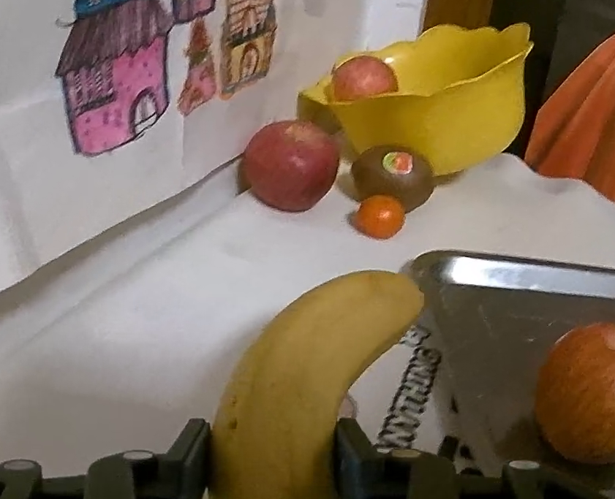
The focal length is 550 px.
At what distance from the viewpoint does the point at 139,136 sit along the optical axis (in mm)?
272

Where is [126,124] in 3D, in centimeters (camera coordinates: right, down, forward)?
(-9.1, -6.5, 26.1)

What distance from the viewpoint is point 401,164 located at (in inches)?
16.04

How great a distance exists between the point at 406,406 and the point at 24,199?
19.2 cm

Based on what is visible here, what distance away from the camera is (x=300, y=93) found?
0.485 metres

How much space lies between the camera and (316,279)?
12.74 inches

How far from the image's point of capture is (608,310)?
345mm

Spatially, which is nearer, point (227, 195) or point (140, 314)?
point (140, 314)

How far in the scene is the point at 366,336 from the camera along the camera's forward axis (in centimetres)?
17.1

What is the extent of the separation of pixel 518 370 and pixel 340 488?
18.8cm

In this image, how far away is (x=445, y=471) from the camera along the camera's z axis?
93 millimetres

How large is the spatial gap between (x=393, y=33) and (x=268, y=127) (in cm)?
32.9

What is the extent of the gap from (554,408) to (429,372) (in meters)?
0.070

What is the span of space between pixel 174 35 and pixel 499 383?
0.253m

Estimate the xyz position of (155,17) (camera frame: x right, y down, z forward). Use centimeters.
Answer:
(-7.7, -12.3, 25.7)

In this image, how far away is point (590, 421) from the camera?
197 millimetres

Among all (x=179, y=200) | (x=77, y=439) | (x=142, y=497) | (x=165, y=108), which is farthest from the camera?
(x=179, y=200)

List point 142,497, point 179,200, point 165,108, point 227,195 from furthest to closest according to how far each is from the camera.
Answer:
point 227,195 > point 179,200 > point 165,108 > point 142,497

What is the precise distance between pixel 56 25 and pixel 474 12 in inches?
20.70

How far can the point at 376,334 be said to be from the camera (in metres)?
0.174

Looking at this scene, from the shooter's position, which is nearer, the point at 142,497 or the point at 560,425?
the point at 142,497

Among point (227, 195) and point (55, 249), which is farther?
point (227, 195)

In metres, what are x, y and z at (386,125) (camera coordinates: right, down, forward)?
(0.065, -0.102, 0.433)
